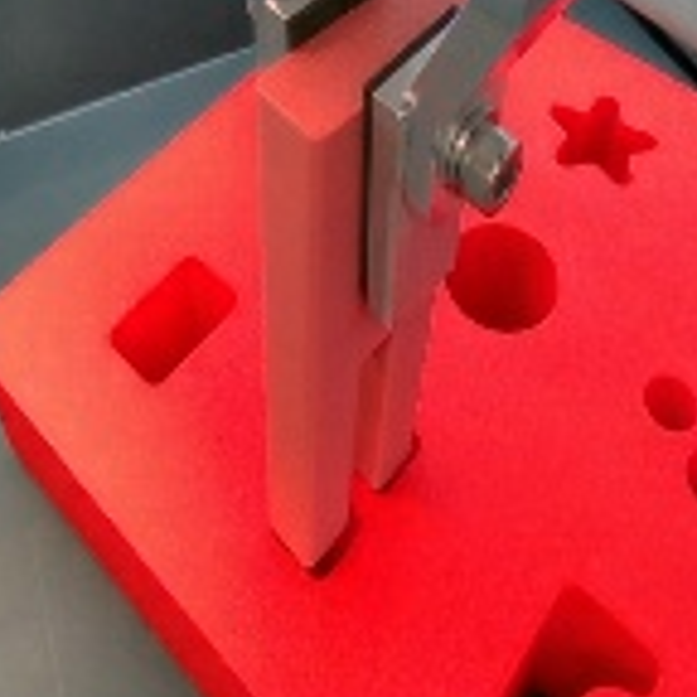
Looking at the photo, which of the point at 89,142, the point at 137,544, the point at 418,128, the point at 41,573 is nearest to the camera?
the point at 418,128

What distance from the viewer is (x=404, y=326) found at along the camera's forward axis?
0.543 ft

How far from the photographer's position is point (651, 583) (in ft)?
0.612

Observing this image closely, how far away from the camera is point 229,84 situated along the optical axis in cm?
36.8

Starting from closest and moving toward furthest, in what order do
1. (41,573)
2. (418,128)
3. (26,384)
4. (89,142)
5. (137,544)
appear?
(418,128) < (137,544) < (26,384) < (41,573) < (89,142)

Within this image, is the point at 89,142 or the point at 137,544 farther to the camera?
the point at 89,142

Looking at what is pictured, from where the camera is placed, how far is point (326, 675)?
17.4 centimetres

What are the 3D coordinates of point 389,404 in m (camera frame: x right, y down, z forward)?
(0.010, 0.010, 0.179)

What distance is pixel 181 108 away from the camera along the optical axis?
1.177 feet

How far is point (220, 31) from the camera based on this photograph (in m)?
0.375

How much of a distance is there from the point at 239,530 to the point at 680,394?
0.128m

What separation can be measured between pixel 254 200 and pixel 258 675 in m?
0.124

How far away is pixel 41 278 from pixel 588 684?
0.185m

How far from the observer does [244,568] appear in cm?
18.8

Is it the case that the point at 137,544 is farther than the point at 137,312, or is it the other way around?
the point at 137,312

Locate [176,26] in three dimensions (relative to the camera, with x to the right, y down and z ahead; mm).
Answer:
(-83, -116, 365)

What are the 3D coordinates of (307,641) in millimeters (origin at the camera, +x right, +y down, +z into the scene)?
(-10, 52, 178)

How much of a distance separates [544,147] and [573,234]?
0.033 metres

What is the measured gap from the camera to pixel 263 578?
0.612ft

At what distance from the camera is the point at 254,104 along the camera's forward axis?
0.281 metres

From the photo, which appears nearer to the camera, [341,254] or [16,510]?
[341,254]

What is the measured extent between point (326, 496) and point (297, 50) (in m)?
0.079

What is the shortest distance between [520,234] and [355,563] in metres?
0.106
